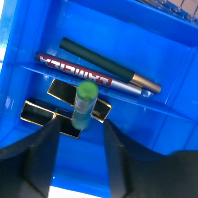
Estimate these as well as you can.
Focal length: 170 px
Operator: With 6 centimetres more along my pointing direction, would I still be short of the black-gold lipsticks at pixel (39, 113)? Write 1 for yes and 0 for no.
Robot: 0
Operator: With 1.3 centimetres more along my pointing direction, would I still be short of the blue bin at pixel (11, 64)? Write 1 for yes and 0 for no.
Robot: 1
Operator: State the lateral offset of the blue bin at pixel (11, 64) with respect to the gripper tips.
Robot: 5.6 centimetres to the left
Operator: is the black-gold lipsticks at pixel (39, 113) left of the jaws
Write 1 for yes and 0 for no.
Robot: 1
